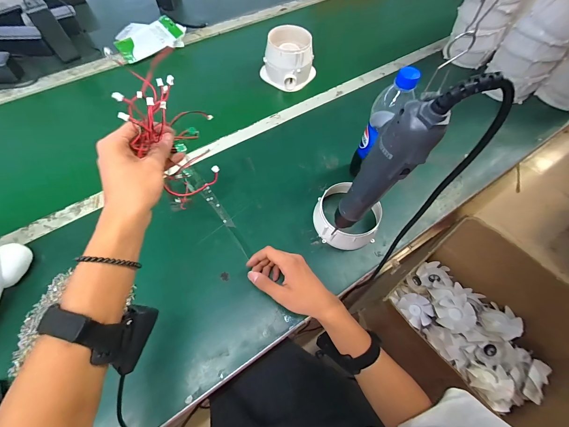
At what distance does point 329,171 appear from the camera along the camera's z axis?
22.71 inches

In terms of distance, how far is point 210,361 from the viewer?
0.402 meters

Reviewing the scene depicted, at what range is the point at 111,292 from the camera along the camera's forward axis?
0.856 ft

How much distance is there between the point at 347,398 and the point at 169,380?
1.047ft

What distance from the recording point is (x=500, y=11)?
2.137 ft

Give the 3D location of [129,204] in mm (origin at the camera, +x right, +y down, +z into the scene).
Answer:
(-164, -10, 277)

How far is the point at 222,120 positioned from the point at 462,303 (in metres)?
0.978

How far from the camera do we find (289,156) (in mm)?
600

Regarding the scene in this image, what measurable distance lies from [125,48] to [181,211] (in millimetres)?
604

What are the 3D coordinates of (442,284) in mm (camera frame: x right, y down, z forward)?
(565, 252, 934)

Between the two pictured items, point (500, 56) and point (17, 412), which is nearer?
point (17, 412)

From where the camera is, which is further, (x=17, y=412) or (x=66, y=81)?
(x=66, y=81)

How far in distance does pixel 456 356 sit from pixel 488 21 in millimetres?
947

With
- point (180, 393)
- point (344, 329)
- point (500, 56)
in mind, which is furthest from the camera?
point (500, 56)

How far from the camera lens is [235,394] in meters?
0.494

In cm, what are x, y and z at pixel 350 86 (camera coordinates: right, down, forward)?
(18.4, -35.6, 72.8)

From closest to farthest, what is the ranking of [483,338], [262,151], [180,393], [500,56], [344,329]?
[344,329] → [180,393] → [262,151] → [500,56] → [483,338]

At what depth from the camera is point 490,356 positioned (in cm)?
77.4

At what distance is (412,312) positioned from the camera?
0.884 m

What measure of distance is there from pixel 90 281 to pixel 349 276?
39.7 cm

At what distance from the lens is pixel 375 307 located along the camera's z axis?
2.133 ft

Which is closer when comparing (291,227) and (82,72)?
(291,227)

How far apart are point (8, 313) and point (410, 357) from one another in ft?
2.585
